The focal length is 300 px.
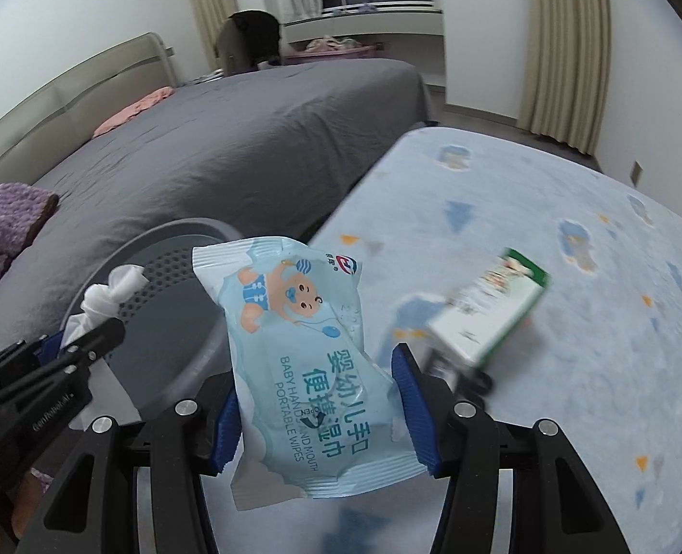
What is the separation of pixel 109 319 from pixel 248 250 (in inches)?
4.72

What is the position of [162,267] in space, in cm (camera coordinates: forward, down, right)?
(35.1, -1.5, -24.2)

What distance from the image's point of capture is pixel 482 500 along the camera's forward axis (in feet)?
0.14

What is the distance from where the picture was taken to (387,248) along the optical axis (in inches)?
10.63

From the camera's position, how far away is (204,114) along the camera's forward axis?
2.263 ft

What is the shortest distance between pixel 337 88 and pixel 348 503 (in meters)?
0.84

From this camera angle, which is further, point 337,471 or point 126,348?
point 126,348

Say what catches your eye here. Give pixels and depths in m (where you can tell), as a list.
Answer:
- light blue patterned mat (589, 268)
- light blue baby wipes pack (304, 360): 0.091 m
- basket (165, 263): 0.350 m

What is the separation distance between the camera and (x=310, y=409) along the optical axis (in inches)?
3.39

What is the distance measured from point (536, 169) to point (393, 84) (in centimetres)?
68.2

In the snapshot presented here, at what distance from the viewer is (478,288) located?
0.17m

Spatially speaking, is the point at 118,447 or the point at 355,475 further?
the point at 355,475

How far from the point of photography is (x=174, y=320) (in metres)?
0.40

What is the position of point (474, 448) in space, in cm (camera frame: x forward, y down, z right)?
(5.7, 4.1, 3.3)

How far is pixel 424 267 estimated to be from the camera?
9.85 inches

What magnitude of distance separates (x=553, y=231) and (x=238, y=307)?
32.4cm

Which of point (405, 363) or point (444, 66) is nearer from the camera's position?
point (405, 363)

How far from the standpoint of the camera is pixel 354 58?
5.939ft
